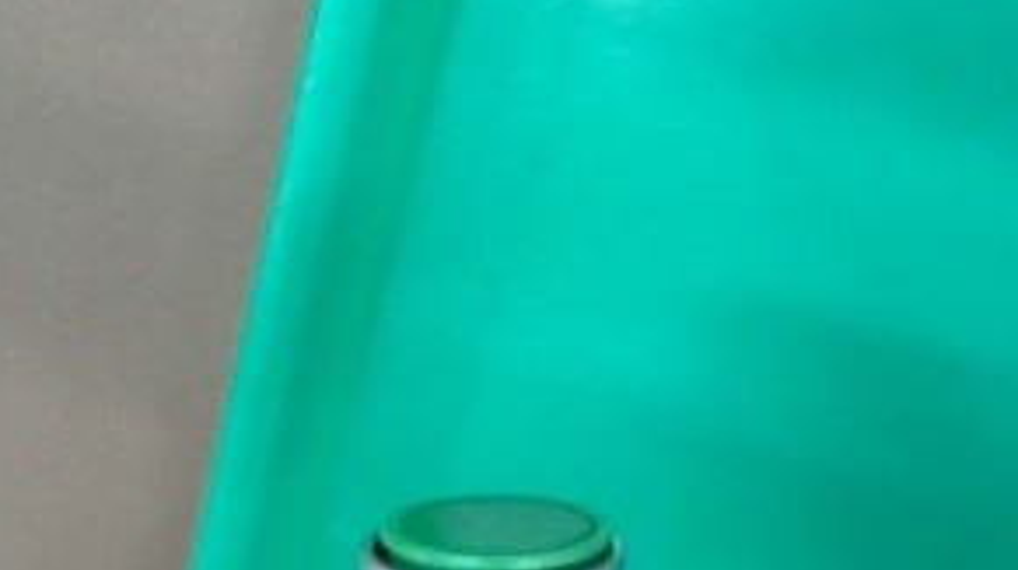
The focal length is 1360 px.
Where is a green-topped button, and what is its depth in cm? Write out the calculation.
Position in the image: (491, 543)
Edge pixels: (379, 540), (610, 540)
Apparent size = 610 − 379 = 231 px
Real size ≈ 2.4 cm
Depth = focal length × real size / apparent size = 1360 × 2.4 / 231 = 14.1 cm
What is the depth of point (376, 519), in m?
0.304
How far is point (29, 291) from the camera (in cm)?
30.2
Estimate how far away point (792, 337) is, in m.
0.273
